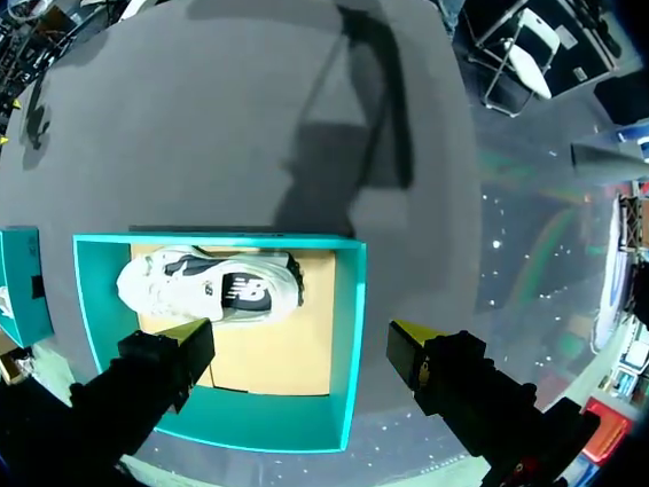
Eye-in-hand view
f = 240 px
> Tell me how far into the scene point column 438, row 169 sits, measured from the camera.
14.9 inches
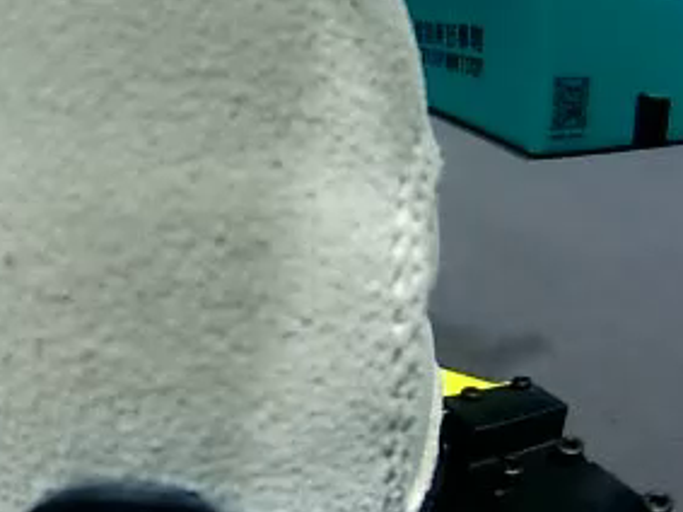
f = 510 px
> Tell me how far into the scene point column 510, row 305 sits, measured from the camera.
7.8 inches
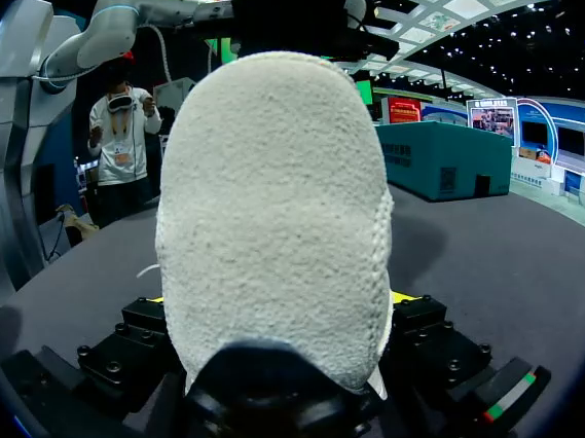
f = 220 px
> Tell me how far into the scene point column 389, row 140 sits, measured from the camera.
18.0 inches
